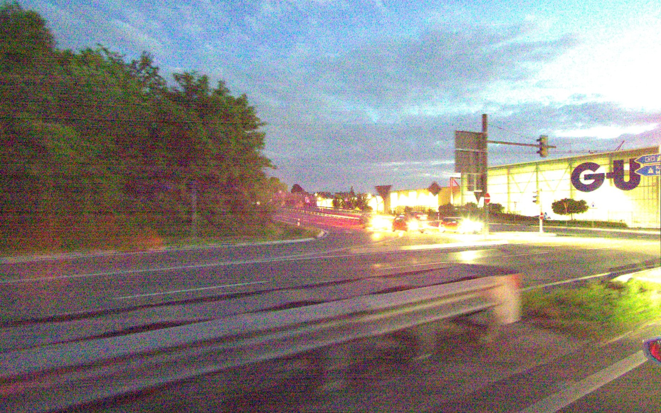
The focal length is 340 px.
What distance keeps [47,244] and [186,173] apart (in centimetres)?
773

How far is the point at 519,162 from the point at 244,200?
6444cm

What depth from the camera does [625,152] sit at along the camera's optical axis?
54789 millimetres

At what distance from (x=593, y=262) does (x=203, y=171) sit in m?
19.5

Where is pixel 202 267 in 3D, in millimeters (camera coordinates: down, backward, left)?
(1658, -10013, 3844)

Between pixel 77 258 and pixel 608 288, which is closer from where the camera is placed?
pixel 608 288

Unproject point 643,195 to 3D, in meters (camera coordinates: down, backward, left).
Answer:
(-2.04, -52.77, -48.39)

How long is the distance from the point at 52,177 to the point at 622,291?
20239 mm

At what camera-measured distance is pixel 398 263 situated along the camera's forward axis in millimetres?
10402

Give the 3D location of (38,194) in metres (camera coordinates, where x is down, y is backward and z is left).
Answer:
(-0.60, -14.92, 12.98)

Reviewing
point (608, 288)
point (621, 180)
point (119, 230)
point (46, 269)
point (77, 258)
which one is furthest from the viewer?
point (621, 180)

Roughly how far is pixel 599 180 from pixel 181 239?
6624 cm

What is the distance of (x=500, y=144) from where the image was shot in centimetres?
1996

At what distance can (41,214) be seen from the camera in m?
14.8

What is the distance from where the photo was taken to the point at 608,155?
56.7m

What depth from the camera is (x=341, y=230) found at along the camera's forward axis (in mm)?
36291

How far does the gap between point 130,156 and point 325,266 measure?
64.9ft

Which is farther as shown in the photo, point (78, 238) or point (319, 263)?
point (78, 238)

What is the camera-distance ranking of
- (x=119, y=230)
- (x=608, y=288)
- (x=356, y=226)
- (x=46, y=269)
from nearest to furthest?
(x=608, y=288)
(x=46, y=269)
(x=119, y=230)
(x=356, y=226)

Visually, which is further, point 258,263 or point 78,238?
point 78,238

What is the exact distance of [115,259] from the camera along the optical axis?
12.2 m

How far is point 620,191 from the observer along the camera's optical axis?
2179 inches

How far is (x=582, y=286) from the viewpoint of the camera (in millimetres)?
5915
